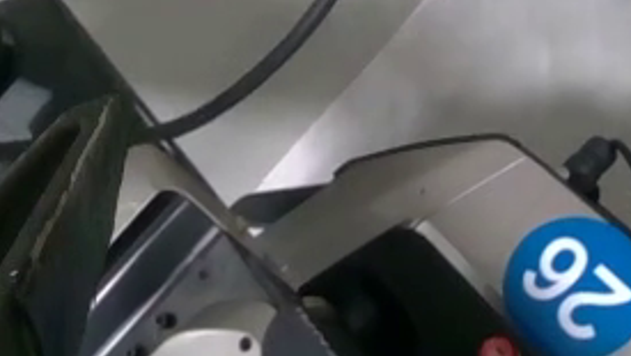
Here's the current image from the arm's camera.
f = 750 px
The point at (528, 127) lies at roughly 76.5 cm from the camera.
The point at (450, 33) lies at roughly 84.8 cm from the camera.
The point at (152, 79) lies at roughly 78.6 cm from the camera.
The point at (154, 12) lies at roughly 73.3 cm from the camera.
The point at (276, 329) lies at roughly 42.4 cm from the camera.
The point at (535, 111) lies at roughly 76.3 cm from the camera.
